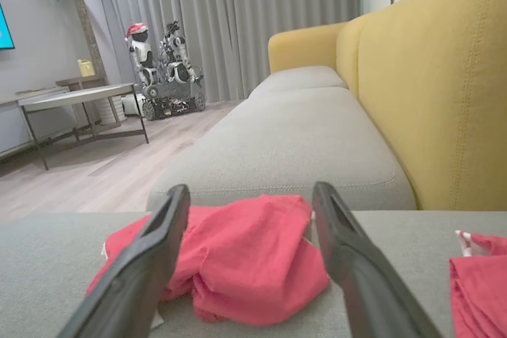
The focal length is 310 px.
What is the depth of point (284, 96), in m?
1.359
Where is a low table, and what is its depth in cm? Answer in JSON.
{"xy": [78, 100], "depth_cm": 202.6}
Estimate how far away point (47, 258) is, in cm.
39.7
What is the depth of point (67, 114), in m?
2.683
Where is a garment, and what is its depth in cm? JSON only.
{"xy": [246, 256], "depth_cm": 24.8}
